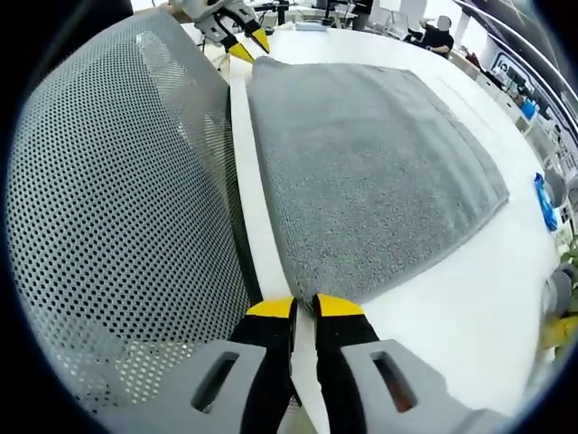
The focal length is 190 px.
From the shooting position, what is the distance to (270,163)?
6.82 inches

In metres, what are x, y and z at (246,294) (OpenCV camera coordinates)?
(-0.040, 0.063, 0.130)

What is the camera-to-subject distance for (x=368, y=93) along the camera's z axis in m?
0.236

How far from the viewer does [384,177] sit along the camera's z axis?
6.58 inches

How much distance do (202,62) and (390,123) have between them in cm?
28.3

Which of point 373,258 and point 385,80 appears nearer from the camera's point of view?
point 373,258

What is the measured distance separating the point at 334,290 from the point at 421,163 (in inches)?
6.53

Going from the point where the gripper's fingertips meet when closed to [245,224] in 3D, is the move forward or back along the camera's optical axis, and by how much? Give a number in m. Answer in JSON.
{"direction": "forward", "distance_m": 0.029}

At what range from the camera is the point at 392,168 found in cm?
17.2

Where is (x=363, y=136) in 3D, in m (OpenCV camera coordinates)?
(0.070, -0.081, 0.190)

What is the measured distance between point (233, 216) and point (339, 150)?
0.118 m

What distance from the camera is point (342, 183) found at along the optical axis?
163 mm

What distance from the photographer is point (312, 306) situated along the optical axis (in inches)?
4.64

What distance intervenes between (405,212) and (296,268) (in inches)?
4.14

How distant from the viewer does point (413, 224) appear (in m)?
0.145

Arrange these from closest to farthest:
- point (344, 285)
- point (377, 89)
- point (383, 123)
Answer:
point (344, 285) → point (383, 123) → point (377, 89)

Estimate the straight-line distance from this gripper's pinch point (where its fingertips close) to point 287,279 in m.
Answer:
0.021

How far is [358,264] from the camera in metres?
0.132

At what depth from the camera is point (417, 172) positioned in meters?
0.172

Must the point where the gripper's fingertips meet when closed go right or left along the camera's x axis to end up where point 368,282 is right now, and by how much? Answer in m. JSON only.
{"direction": "right", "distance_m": 0.039}

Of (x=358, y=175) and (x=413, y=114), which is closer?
(x=358, y=175)

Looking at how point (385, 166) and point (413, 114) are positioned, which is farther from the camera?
point (413, 114)

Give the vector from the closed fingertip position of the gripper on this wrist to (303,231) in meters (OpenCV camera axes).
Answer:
(-0.008, -0.040, 0.017)

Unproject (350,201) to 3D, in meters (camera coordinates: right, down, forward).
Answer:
(0.043, -0.008, 0.156)

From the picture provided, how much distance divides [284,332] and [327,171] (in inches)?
5.36

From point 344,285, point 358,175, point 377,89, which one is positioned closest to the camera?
point 344,285

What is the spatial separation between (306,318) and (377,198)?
11.3 cm
